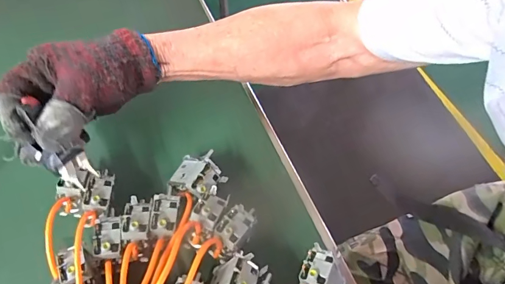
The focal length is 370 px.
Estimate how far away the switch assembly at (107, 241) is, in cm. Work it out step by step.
Opposite edges: (107, 217), (107, 259)
True span ≈ 3.8 cm
Span in pixels = 259 - 217 = 42 px
Distance = focal length × true span / span in pixels = 370 × 3.8 / 42 = 33.5 cm
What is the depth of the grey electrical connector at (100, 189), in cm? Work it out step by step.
Opposite edges: (106, 171), (98, 213)
True span ≈ 4.0 cm
Span in pixels = √((106 - 98)² + (213 - 171)²) = 43 px
Distance = focal length × true span / span in pixels = 370 × 4.0 / 43 = 34.4 cm
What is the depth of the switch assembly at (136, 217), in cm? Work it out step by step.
Opposite edges: (135, 196), (133, 242)
True span ≈ 4.1 cm
Span in pixels = √((135 - 133)² + (242 - 196)²) = 46 px
Distance = focal length × true span / span in pixels = 370 × 4.1 / 46 = 33.0 cm
